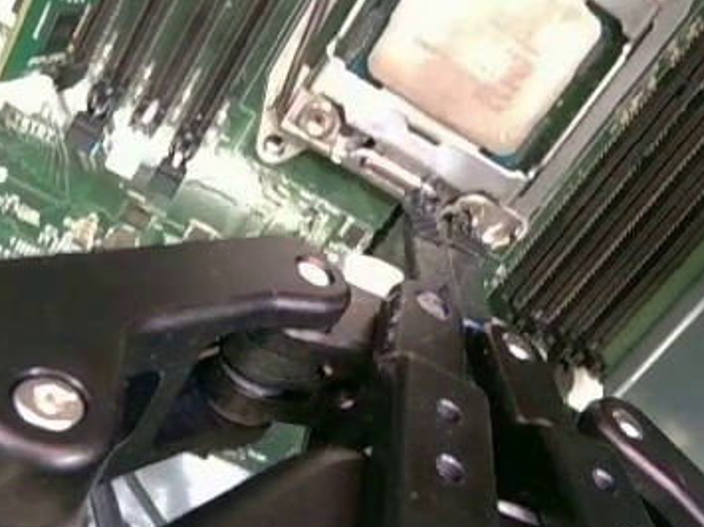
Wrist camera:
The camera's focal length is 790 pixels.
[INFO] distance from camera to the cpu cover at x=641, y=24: 18 centimetres
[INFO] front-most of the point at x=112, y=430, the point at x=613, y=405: the point at x=112, y=430
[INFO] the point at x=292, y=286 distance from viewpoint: 11 centimetres
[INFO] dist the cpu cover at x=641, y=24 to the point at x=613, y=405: 10 centimetres
